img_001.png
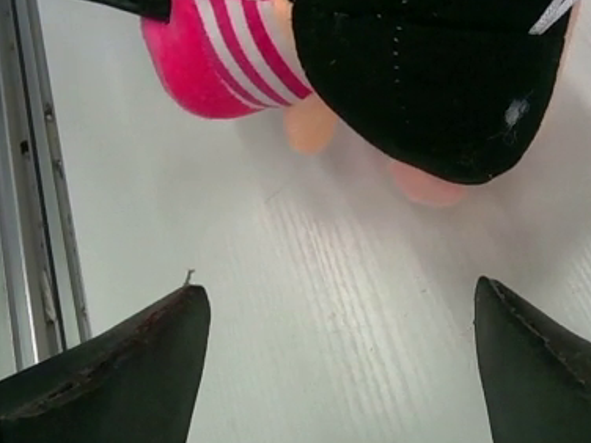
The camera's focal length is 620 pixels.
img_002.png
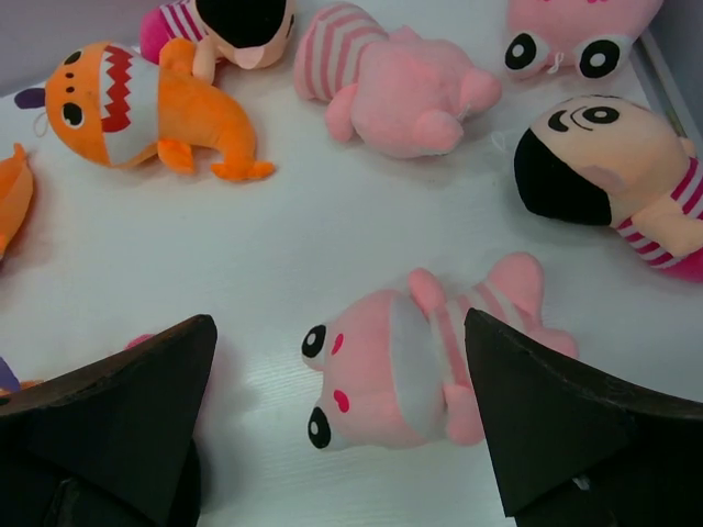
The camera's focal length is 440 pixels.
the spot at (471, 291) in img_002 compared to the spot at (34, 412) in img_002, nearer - the spot at (34, 412) in img_002
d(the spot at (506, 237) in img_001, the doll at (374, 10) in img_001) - 14.1 centimetres
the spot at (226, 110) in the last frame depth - 42.0 centimetres
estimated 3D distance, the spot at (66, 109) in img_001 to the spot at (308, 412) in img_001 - 28.2 centimetres
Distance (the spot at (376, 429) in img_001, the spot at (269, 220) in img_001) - 12.4 centimetres
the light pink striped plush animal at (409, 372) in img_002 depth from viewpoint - 28.5 centimetres
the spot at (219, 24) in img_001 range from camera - 22.7 centimetres
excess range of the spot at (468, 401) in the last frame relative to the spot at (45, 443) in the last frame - 21.7 centimetres
